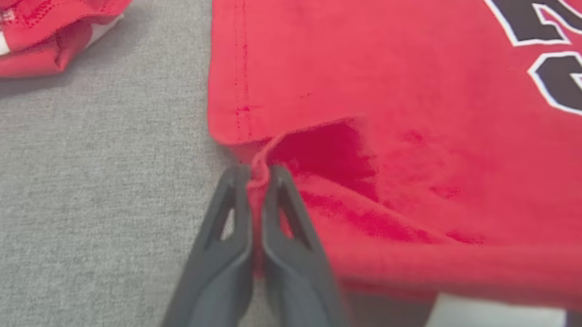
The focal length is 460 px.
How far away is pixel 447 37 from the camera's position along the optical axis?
21.9 centimetres

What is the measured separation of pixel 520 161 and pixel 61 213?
16.6 centimetres

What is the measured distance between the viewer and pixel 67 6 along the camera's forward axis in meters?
0.198

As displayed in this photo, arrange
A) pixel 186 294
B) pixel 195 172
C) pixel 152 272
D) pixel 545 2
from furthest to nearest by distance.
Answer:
pixel 545 2 → pixel 195 172 → pixel 152 272 → pixel 186 294

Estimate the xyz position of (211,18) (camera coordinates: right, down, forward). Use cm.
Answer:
(-4.2, -7.7, 24.2)

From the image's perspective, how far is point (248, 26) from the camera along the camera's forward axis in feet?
0.745

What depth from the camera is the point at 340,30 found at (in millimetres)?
225

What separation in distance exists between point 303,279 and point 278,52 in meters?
0.155

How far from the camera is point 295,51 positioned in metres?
0.213

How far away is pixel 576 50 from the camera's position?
209 mm

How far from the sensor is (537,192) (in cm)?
16.3

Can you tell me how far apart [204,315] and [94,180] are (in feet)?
0.399

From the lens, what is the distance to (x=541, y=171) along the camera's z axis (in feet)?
0.553

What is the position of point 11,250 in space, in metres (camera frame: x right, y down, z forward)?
(-0.096, 0.030, 0.155)

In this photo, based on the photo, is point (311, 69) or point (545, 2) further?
point (545, 2)

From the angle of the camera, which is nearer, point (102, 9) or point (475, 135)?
point (475, 135)

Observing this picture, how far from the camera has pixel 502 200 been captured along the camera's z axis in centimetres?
16.2

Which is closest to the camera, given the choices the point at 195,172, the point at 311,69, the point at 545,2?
the point at 195,172

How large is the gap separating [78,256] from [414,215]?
0.112 meters

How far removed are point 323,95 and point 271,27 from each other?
0.056 m

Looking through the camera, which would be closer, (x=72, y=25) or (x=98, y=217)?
(x=98, y=217)

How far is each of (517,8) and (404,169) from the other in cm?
12.0

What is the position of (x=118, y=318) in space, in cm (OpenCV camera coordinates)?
(-5.3, 4.8, 14.2)
